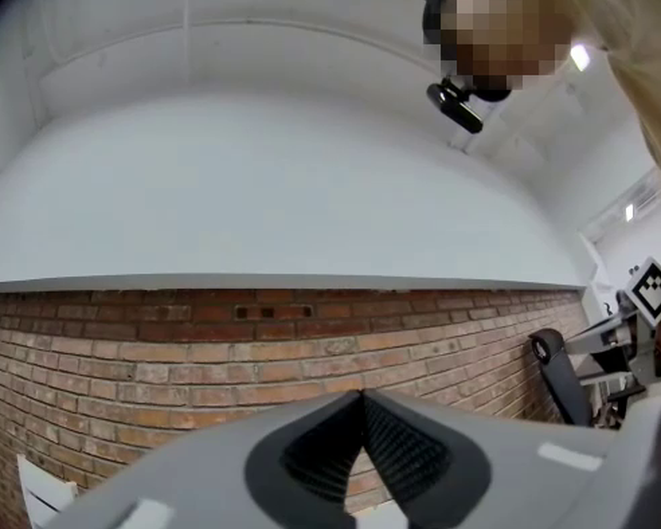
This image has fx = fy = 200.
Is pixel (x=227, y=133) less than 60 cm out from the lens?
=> Nope
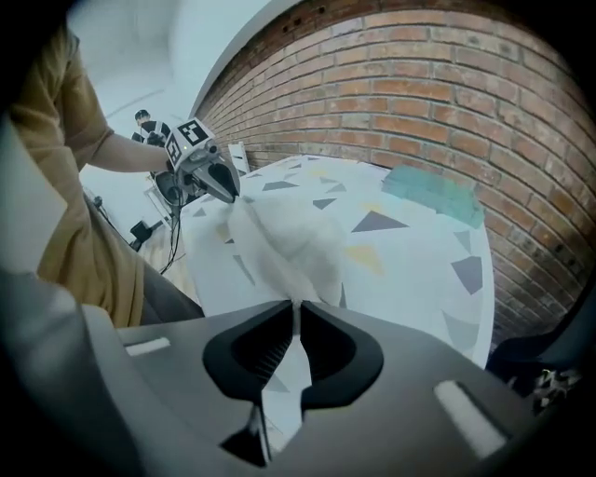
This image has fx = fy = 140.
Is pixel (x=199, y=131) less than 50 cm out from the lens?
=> Yep
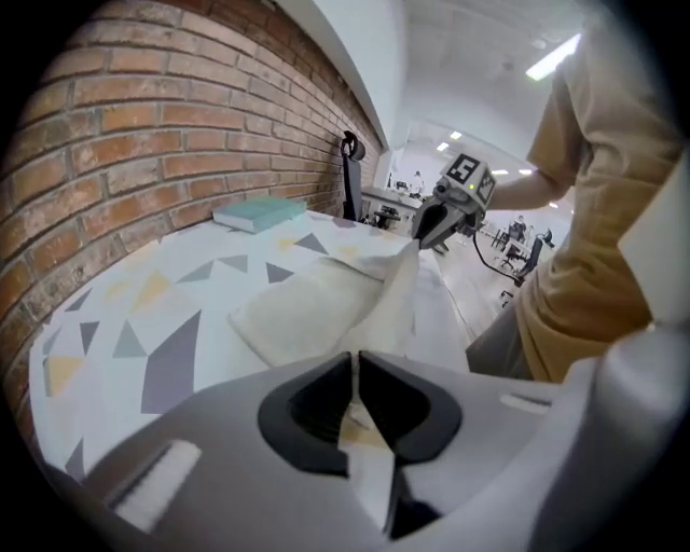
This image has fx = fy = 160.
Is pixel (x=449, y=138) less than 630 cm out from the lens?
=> Yep
